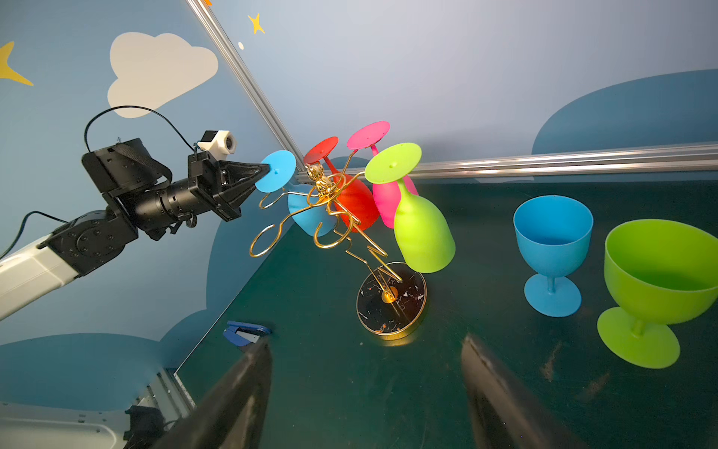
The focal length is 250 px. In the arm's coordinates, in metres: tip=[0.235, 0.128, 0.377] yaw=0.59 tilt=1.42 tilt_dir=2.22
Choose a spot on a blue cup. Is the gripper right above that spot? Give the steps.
Blue cup: at (552, 220)
Where the gripper would land: below the picture
Offset right in the picture ≈ 0.200 m
Offset up in the picture ≈ 0.230 m
Picture right, in the arm's axes = (cos(yaw), sin(yaw)) = (cos(0.59), sin(0.59)) = (0.831, 0.556)
Picture up, in the arm's axes = (-sin(yaw), cos(yaw)) = (-0.556, 0.831)
Move = offset right × picture right + offset up × picture up = 0.200 × (0.831, 0.556) + 0.230 × (-0.556, 0.831) = (0.038, 0.302) m
Goal = tip + move = (0.235, 0.128) + (0.038, 0.302) = (0.273, 0.430) m
Distance to move = √(0.038² + 0.302²) = 0.304 m
Lined up (within 0.02 m)? 0.304 ≥ 0.02, so no
